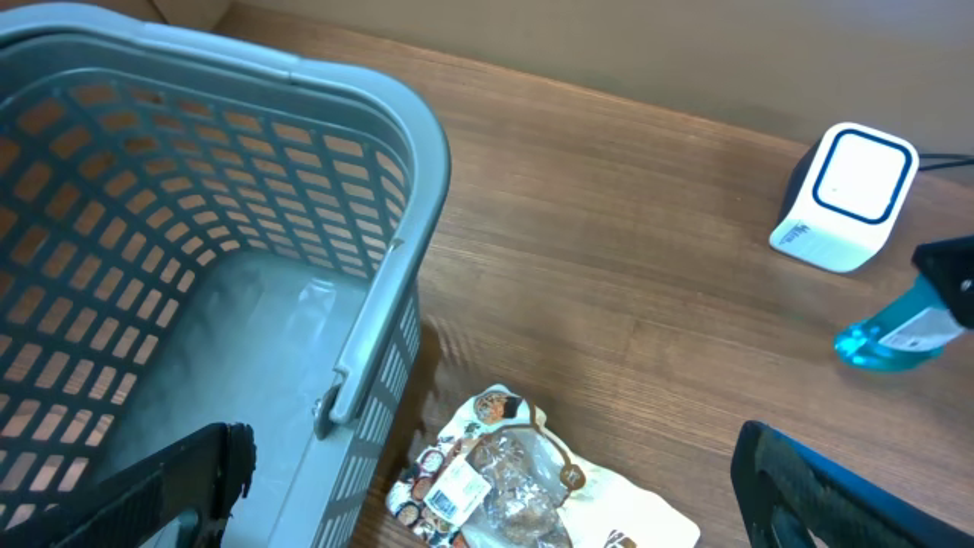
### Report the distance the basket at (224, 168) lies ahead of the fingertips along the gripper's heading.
Something like 297 millimeters.

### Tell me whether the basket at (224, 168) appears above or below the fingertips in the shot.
The basket at (224, 168) appears above the fingertips in the shot.

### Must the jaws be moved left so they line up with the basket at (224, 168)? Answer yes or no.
Yes.

